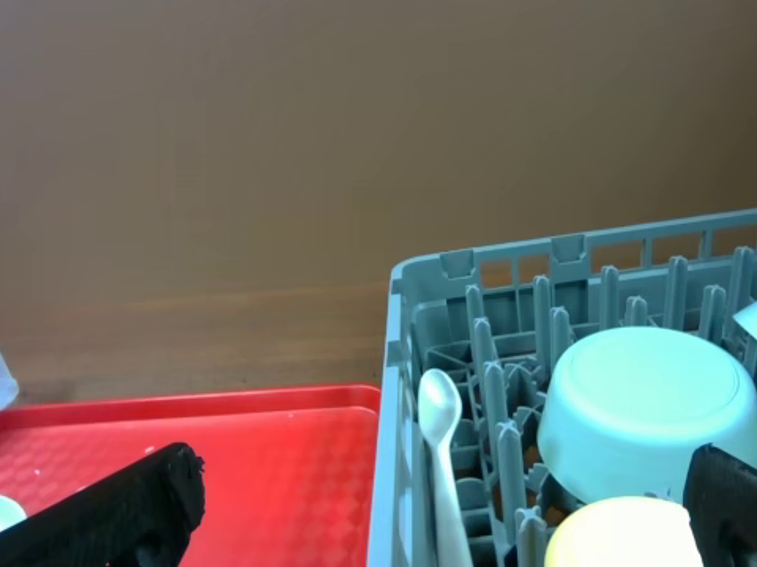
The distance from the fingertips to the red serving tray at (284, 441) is 0.33 meters.
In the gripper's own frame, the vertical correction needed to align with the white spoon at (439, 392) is 0.13 meters down.
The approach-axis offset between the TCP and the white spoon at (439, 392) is 0.20 meters.
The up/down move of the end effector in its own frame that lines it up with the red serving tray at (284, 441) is 0.20 meters down.
